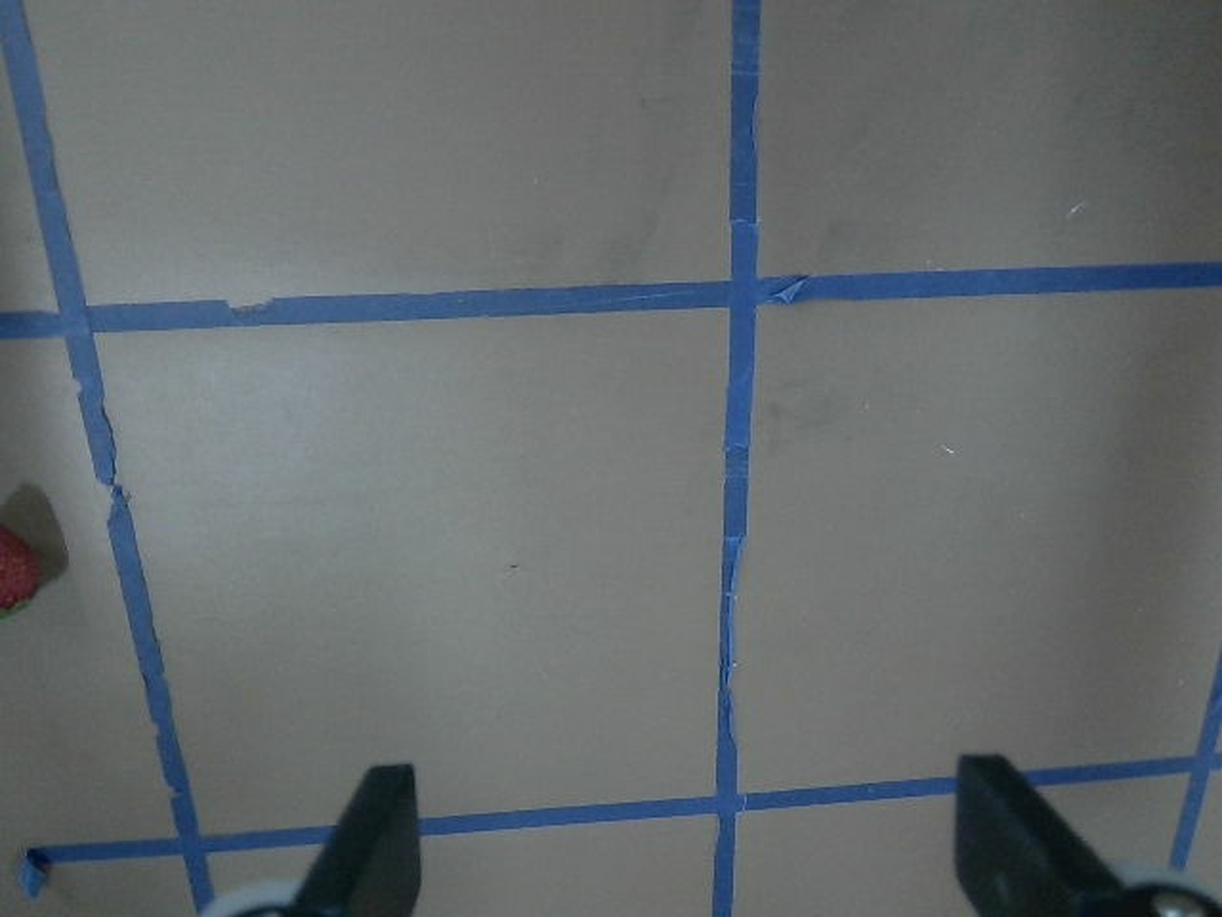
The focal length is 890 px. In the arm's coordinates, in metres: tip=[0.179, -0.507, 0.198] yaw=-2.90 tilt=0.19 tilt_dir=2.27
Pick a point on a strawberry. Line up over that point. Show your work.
Strawberry: pixel (20, 562)
Where the gripper would land: (604, 471)
Error right in the picture ≈ -0.218 m
Error up in the picture ≈ -0.019 m
Picture right, in the arm's axes = (cos(yaw), sin(yaw)) = (cos(-2.90), sin(-2.90)) = (-0.971, -0.239)
Picture up, in the arm's axes = (-sin(yaw), cos(yaw)) = (0.239, -0.971)
Move = error right × picture right + error up × picture up = -0.218 × (-0.971, -0.239) + (-0.019) × (0.239, -0.971) = (0.207, 0.071) m
New position = tip + move = (0.179, -0.507) + (0.207, 0.071) = (0.386, -0.436) m
Length of the move = √(0.207² + 0.071²) = 0.219 m
Already lined up (within 0.02 m)? 0.219 ≥ 0.02, so no
